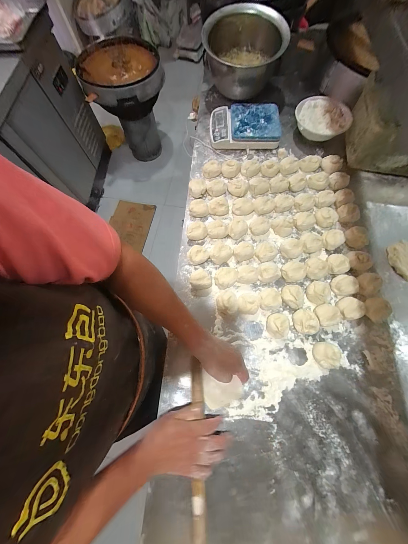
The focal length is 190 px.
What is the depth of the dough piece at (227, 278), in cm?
47.2
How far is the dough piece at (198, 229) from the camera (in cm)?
51.6
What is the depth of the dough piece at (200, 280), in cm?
48.4
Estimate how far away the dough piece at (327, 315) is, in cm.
43.9
